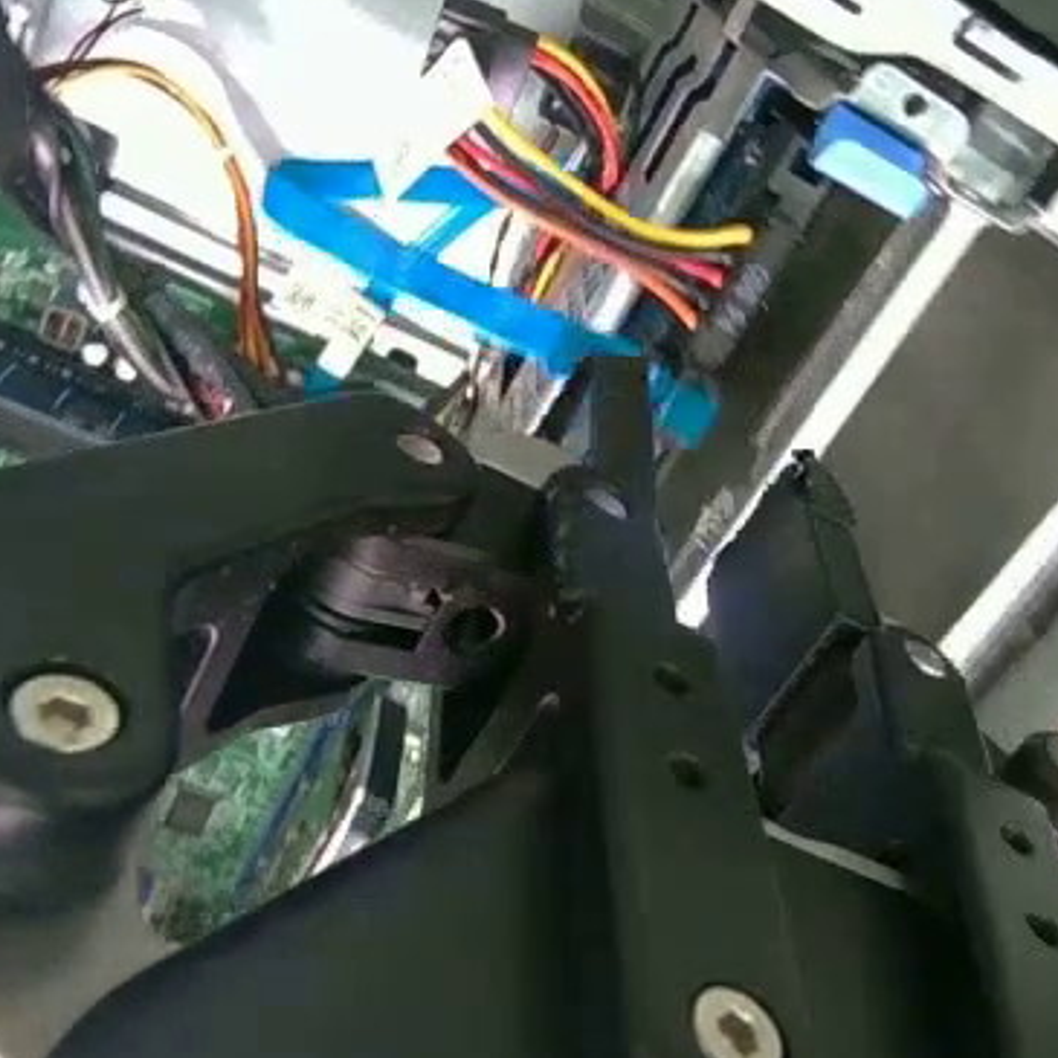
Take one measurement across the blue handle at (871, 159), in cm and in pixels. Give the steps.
True span ≈ 1.8 cm
Opposite edges: (819, 131), (929, 191)
Span in the image = √((929 - 819)² + (191 - 131)²) = 125 px
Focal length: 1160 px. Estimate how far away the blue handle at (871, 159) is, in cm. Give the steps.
Distance from the camera = focal length · true span / span in the image = 1160 · 1.8 / 125 = 16.7 cm
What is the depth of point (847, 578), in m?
0.133
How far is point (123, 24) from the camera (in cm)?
28.5
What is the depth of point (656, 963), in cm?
6.4
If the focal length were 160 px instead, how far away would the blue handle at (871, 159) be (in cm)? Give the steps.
Distance from the camera = focal length · true span / span in the image = 160 · 1.8 / 125 = 2.3 cm
